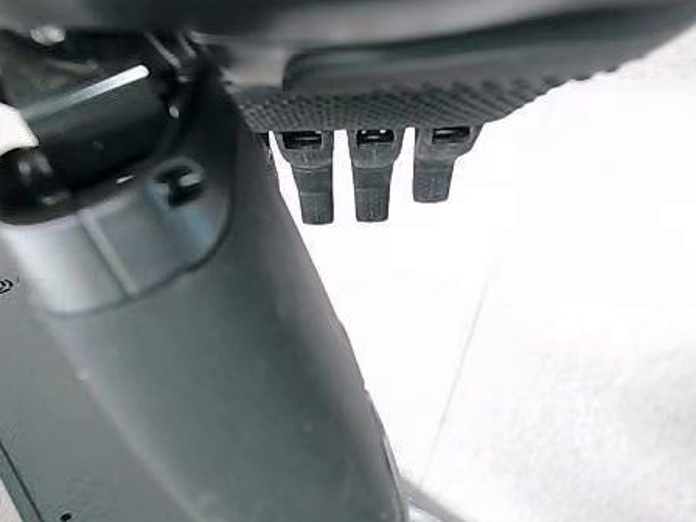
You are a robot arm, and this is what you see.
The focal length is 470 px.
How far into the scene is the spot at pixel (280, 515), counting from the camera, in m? 0.064
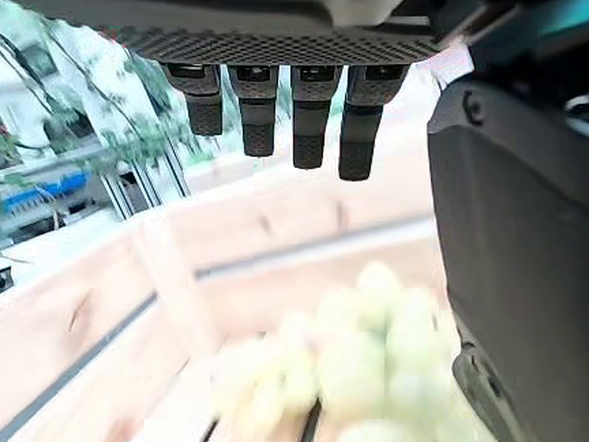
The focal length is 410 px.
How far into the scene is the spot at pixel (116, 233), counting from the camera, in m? 0.317
